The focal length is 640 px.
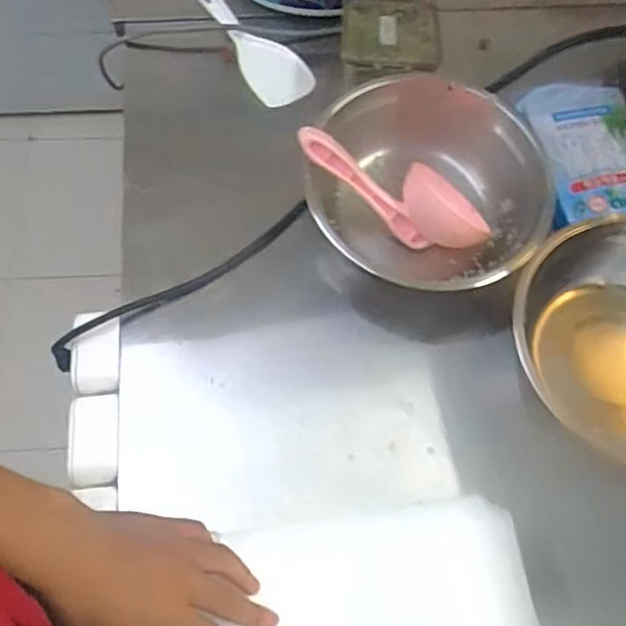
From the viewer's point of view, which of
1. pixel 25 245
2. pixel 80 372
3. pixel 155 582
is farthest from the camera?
pixel 25 245

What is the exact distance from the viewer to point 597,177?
2.116ft

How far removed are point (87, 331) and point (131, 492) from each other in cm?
15.3

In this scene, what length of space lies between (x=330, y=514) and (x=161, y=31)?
1.888 ft

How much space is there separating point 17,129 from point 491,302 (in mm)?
1410

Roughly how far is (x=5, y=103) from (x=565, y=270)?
1.45 meters

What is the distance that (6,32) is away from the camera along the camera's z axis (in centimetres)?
142.5

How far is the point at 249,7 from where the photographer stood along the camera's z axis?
29.24 inches

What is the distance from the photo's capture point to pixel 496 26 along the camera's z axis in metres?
0.79

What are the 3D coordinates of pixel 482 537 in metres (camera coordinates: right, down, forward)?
(0.143, 0.190, 0.542)

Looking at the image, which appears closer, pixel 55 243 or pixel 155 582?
pixel 155 582

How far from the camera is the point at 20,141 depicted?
1640 mm

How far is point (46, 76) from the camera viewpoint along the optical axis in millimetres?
1503

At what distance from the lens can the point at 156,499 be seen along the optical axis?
1.791ft

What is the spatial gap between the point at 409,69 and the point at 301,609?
1.700 ft

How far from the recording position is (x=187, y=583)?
455 mm

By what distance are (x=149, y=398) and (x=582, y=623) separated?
501mm

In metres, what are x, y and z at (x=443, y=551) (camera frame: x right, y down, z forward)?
(0.110, 0.201, 0.540)

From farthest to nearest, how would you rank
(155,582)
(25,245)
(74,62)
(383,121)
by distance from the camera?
(25,245) → (74,62) → (383,121) → (155,582)

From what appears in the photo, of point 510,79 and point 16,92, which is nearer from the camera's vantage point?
point 510,79

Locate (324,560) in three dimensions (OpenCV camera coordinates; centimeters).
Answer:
(1.0, 20.7, 53.5)

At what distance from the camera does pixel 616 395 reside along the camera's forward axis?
614 mm

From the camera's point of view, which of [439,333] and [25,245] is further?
[25,245]
